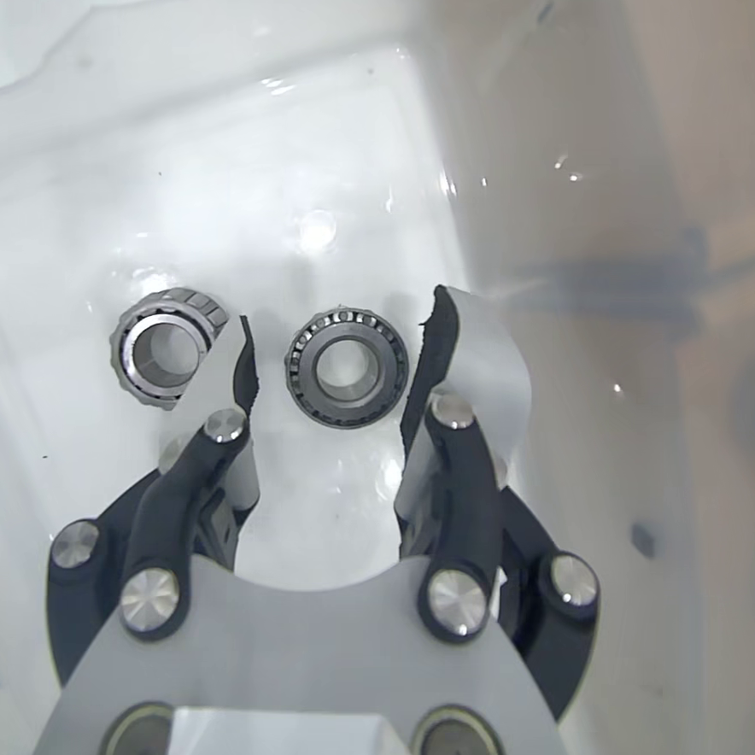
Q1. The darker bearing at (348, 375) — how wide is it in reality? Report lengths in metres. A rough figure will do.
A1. 0.04 metres

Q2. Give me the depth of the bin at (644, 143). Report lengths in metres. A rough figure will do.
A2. 0.07 metres

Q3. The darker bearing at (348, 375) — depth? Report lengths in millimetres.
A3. 132 millimetres

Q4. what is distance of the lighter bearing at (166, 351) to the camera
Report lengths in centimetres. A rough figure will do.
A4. 13 centimetres

